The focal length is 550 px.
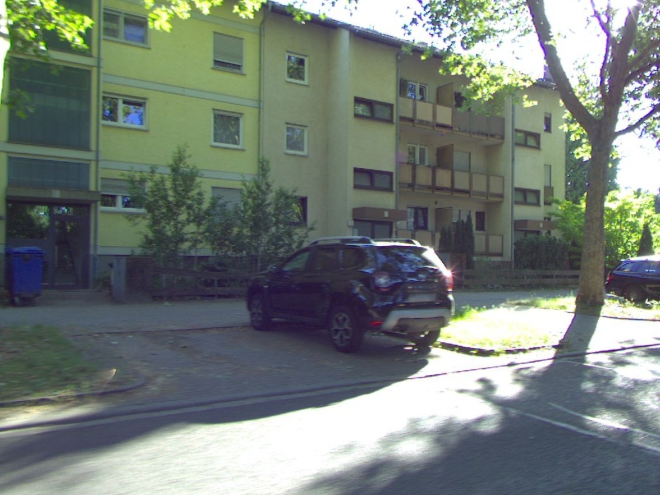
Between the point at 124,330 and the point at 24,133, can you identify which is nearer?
the point at 124,330

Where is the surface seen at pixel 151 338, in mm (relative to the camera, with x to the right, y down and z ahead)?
(-2822, 1378, 8500)

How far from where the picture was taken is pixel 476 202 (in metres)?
28.4

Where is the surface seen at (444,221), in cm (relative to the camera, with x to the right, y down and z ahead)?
(519, -114, 2591)

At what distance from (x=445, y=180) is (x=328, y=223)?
6.33 m

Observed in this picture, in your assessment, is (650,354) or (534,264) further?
(534,264)

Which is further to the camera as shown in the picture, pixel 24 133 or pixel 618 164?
pixel 618 164

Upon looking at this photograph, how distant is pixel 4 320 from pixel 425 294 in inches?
283

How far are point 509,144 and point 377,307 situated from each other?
72.6 ft

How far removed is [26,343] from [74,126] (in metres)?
10.9

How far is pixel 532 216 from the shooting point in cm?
2748

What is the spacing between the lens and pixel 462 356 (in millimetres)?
7872

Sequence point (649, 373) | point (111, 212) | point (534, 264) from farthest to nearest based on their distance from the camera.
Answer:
point (534, 264) > point (111, 212) > point (649, 373)

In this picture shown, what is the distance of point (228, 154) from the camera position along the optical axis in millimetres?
20374

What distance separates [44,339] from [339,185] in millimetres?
15850

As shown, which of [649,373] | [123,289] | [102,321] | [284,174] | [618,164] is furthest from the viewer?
[618,164]

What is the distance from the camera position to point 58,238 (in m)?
19.4

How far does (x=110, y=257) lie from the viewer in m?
14.4

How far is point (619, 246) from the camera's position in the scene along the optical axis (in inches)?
1246

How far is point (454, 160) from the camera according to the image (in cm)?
2756

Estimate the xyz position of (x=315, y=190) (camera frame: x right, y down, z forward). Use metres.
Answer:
(-0.63, -2.24, 22.64)

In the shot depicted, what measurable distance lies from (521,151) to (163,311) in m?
22.1

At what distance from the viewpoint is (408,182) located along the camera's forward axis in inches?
1065
